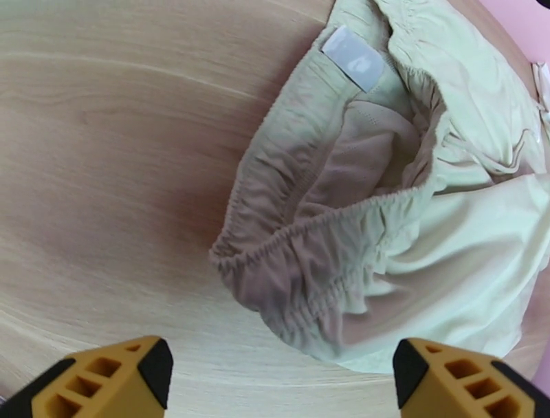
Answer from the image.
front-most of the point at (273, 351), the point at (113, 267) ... point at (113, 267)
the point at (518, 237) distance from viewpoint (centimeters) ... 21.9
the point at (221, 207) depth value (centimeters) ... 16.0
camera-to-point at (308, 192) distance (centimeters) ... 16.9
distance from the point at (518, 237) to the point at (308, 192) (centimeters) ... 24.2
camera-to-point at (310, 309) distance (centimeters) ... 14.2
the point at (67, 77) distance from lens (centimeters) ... 12.8
